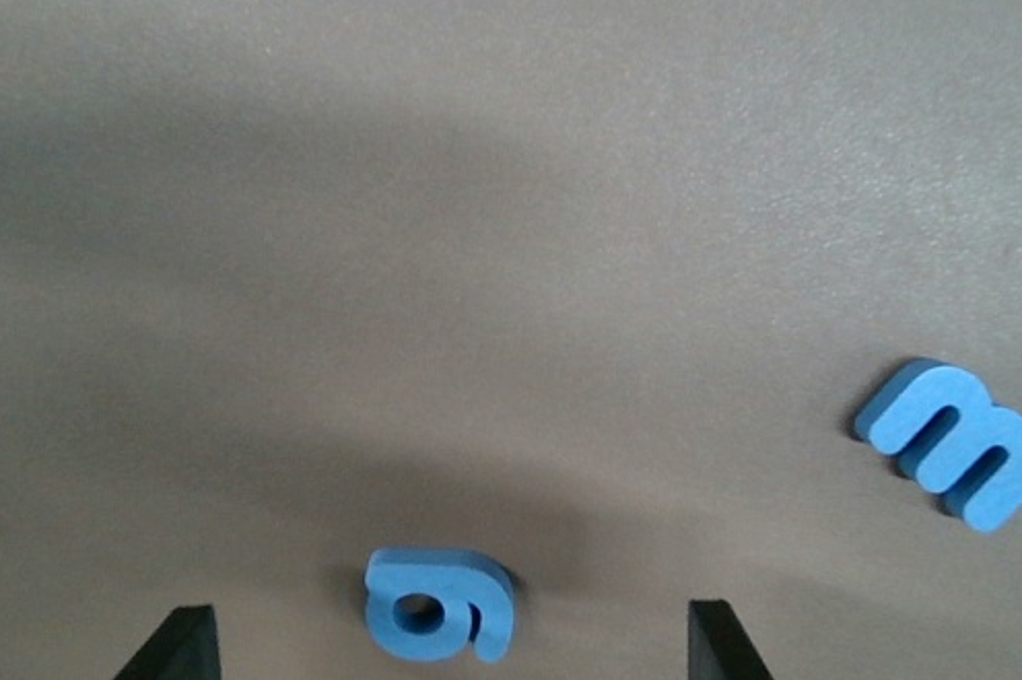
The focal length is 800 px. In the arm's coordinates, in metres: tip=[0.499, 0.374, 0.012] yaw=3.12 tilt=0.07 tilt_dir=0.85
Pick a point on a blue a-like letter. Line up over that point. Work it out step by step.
Blue a-like letter: at (439, 604)
Where the gripper would land: (458, 590)
Offset right in the image ≈ -0.005 m
Offset up in the image ≈ -0.007 m
Image right, in the arm's axes = (cos(yaw), sin(yaw)) = (cos(3.12), sin(3.12)) = (-1.000, 0.022)
Image up, in the arm's axes = (-sin(yaw), cos(yaw)) = (-0.022, -1.000)
Move = offset right × image right + offset up × image up = -0.005 × (-1.000, 0.022) + (-0.007) × (-0.022, -1.000) = (0.005, 0.007) m
Target = tip + move = (0.499, 0.374) + (0.005, 0.007) = (0.504, 0.381) m
Length of the move = √(0.005² + 0.007²) = 0.009 m
Lined up before the move (within 0.02 m)? 0.009 < 0.02, so yes
